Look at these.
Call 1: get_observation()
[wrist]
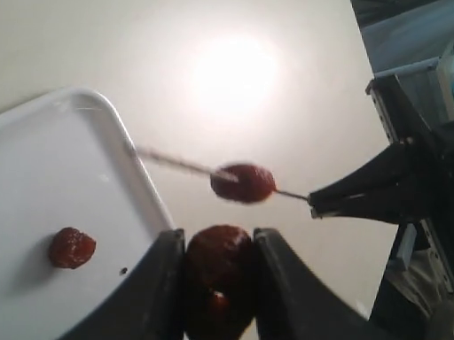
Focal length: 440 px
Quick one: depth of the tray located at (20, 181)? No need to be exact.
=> 10in
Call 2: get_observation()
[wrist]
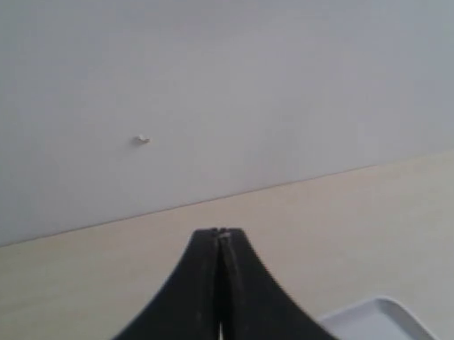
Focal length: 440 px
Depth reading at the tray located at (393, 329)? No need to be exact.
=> 20in
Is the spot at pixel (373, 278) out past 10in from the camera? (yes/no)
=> yes
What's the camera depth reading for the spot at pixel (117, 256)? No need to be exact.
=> 22in
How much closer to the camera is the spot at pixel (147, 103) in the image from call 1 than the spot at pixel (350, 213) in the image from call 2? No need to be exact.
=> 13in
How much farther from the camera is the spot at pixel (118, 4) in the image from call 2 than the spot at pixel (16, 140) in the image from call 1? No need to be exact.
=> 7in
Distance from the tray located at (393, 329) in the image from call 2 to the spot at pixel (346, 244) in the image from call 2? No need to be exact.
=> 5in
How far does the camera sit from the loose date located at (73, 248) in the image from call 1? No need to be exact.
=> 10in
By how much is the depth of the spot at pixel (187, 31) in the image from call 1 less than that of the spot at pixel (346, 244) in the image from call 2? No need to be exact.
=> 8in
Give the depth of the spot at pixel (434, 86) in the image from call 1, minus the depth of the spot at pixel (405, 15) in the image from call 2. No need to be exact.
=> 44in
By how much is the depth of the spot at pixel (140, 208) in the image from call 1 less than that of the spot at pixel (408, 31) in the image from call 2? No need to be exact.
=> 13in
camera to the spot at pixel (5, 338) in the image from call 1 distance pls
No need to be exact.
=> 9in
